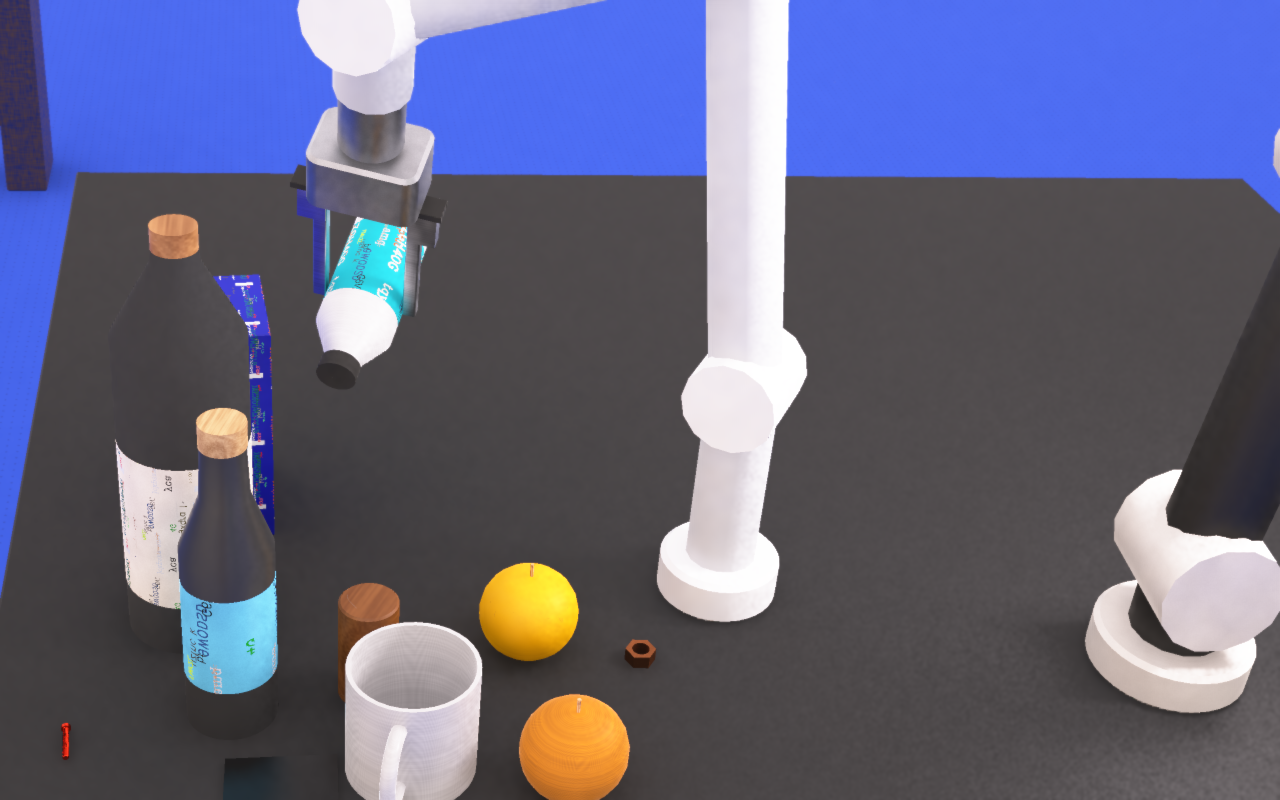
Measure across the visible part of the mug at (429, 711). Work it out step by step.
True span ≈ 8.3 cm
Edge pixels: (345, 711), (479, 711)
Span in pixels = 479 - 345 = 134 px
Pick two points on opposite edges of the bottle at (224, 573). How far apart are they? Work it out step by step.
True span ≈ 5.9 cm
Edge pixels: (179, 575), (275, 571)
Span in pixels = √((275 - 179)² + (575 - 571)²) = 96 px
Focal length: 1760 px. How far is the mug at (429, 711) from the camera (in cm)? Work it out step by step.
Distance = focal length · true span / span in pixels = 1760 · 8.3 / 134 = 109.0 cm
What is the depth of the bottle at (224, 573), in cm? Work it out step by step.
Distance = focal length · true span / span in pixels = 1760 · 5.9 / 96 = 108.2 cm
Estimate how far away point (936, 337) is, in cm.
171.0
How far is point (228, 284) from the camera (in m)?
1.309
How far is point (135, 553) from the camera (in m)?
1.193
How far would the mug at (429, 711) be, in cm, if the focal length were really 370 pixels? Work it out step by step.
Distance = focal length · true span / span in pixels = 370 · 8.3 / 134 = 22.9 cm
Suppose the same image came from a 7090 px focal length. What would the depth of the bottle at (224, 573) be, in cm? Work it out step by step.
Distance = focal length · true span / span in pixels = 7090 · 5.9 / 96 = 435.7 cm
